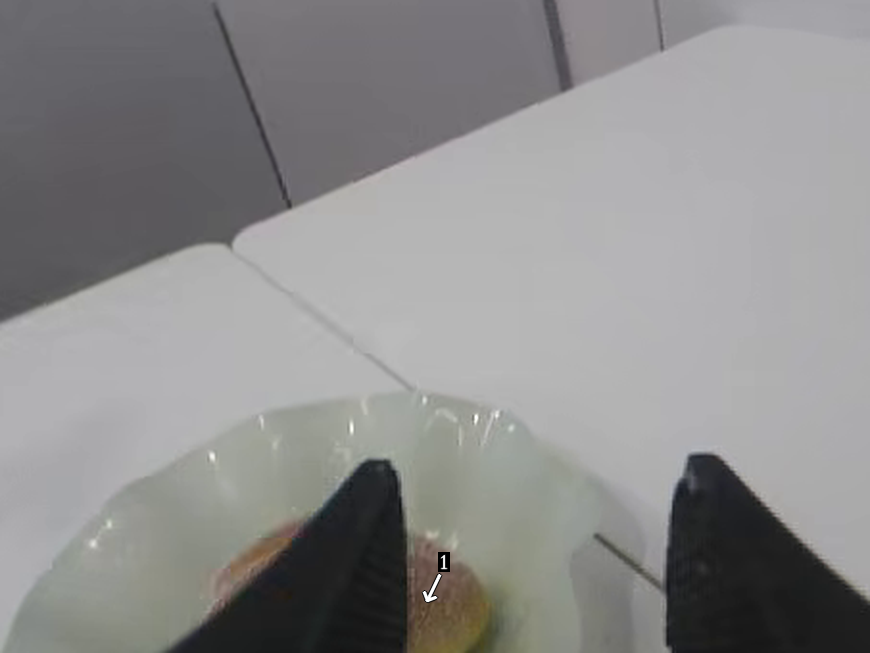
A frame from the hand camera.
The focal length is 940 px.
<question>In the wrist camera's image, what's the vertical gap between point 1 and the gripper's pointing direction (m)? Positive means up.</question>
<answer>-0.170</answer>
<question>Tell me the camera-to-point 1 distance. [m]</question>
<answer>0.339</answer>
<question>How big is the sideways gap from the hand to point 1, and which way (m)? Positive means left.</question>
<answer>+0.035</answer>
